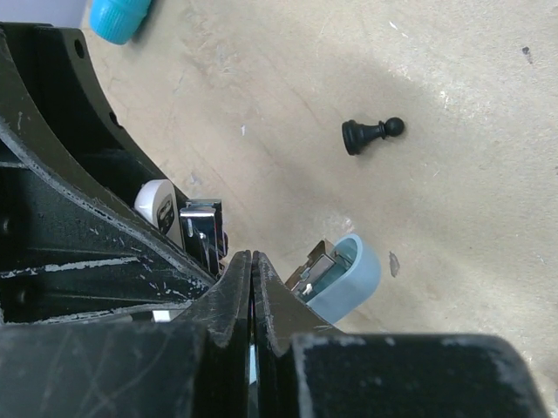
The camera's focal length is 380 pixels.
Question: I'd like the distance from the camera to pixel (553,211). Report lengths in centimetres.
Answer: 18.3 centimetres

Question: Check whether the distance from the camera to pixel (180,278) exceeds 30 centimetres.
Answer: No

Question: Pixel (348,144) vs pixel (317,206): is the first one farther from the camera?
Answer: No

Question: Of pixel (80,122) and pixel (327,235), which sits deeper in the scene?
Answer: Pixel (327,235)

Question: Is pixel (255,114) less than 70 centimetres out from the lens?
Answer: Yes

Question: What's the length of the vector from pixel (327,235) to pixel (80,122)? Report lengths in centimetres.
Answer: 16.1 centimetres

